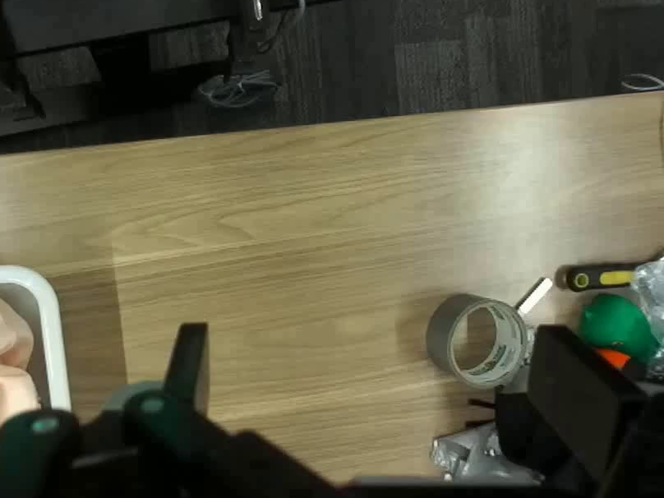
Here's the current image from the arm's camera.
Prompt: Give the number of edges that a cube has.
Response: 12 edges

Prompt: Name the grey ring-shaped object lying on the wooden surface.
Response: A roll of tape

Prompt: distance from camera to the grey tape roll at (x=479, y=342)? [centimeters] Just the number.
Response: 66.3

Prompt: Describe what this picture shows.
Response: A robot gripper is above a wooden table with various items gathered on the right, a white-rimmed container at the left edge, and a dark floor beyond the table.

Prompt: Work out how far the spot at pixel (x=325, y=302) is from the grey tape roll at (x=479, y=342). [centimeters] Just the number.
Response: 17.5

Prompt: Between the spot at pixel (x=560, y=30) and the spot at pixel (x=325, y=302), what's closest to the camera?
Response: spot at pixel (x=325, y=302)

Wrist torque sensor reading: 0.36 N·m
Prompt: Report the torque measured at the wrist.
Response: The wrist torque is 0.36 N·m.

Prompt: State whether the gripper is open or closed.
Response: Open

